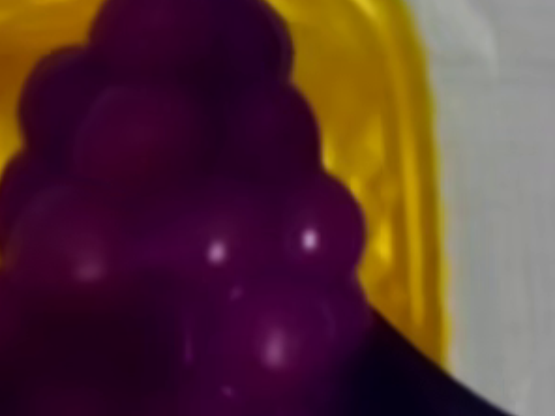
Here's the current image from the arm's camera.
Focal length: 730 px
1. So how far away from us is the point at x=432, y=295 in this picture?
Its depth is about 188 millimetres.
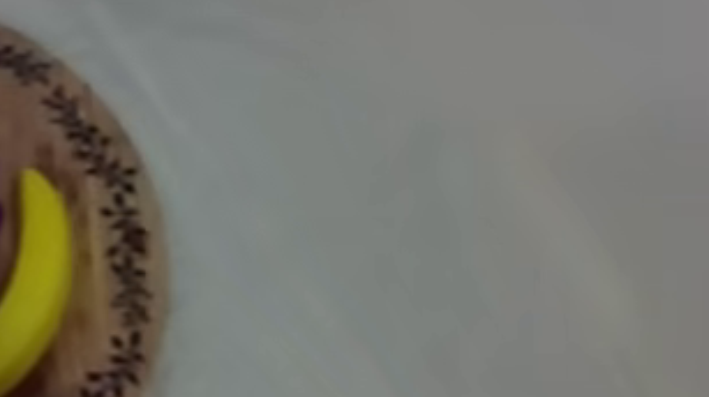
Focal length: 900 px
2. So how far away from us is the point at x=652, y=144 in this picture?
Its depth is about 570 millimetres.
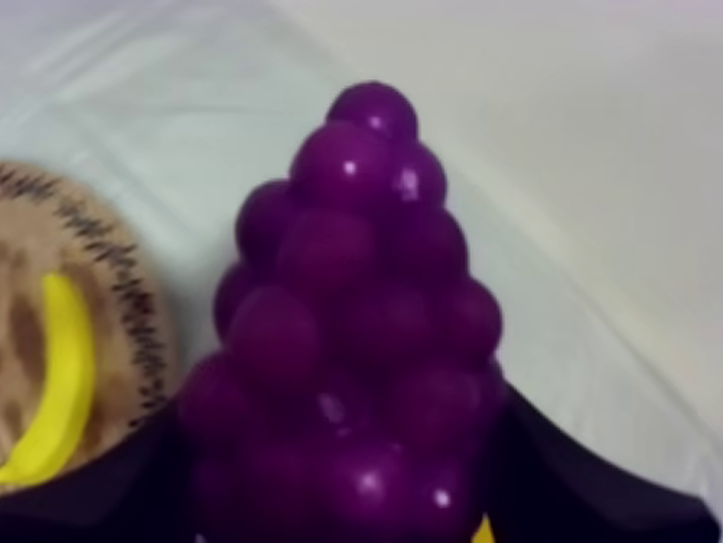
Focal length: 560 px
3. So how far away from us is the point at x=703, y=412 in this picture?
Its depth is about 491 millimetres.
